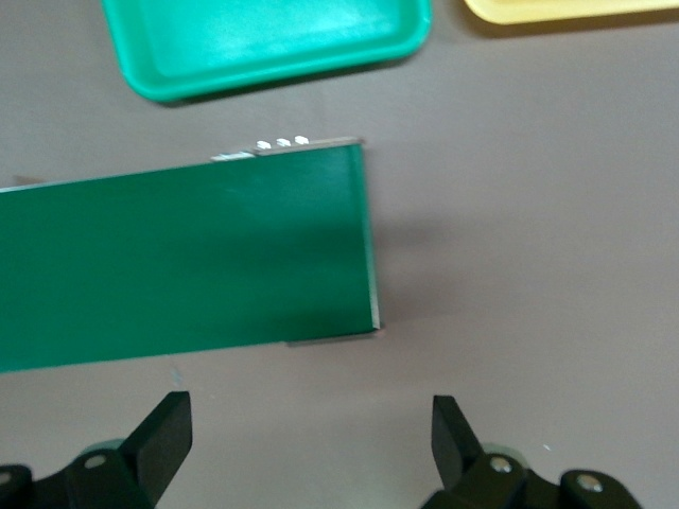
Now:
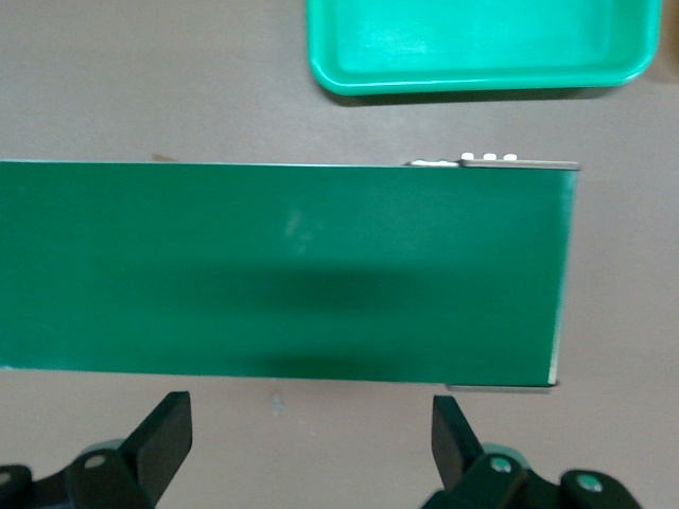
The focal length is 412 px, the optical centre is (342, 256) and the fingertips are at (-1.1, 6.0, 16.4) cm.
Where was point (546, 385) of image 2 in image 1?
[372, 331]
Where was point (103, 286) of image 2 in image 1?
out of view
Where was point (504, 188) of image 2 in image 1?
[298, 169]
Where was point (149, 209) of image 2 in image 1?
out of view
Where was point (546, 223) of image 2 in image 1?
[341, 193]
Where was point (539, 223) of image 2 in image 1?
[335, 194]
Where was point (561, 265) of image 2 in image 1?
[363, 227]
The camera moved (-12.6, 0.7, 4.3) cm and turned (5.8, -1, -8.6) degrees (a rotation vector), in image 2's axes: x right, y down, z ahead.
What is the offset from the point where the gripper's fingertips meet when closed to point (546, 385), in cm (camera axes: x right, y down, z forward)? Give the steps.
Match in image 1: (372, 331)
Lens distortion: small
Corrected for the turn = (372, 331) rotated by (-5.8, 1, 8.6) degrees = (365, 379)
Disparity in x = 365 − 546 = -181 px
Pixels from centre = 365 − 342 = 23 px
Depth = (focal length × move right − pixels from centre × move ahead) ÷ disparity = (412 × (-12.6) − 23 × 4.3) ÷ (-181) = (-5191.2 − 98.9) ÷ (-181) = -5290.1 ÷ (-181) = 29.2 cm
Right of the camera ≈ 14.7 cm
Down from the camera ≈ 9.3 cm
Offset = (right, down, depth) − fingertips = (14.7, 9.3, 29.2) − (-1.1, 6.0, 16.4) = (15.8, 3.3, 12.8) cm
Is that point where the fingertips would close? no
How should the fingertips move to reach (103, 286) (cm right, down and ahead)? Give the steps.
Match in image 1: out of view, so can't triangulate
Depth by eye ≈ 28.4 cm
Right of the camera = (x − centre x) × depth ÷ focal length = (103 − 342) × 28.4 ÷ 412 = -16.5 cm
Down from the camera = (y − centre y) × depth ÷ focal length = (286 − 256) × 28.4 ÷ 412 = 2.1 cm
Offset = (right, down, depth) − fingertips = (-16.5, 2.1, 28.4) − (-1.1, 6.0, 16.4) = (-15.4, -3.9, 12.0) cm
Is that point where the fingertips would close? no
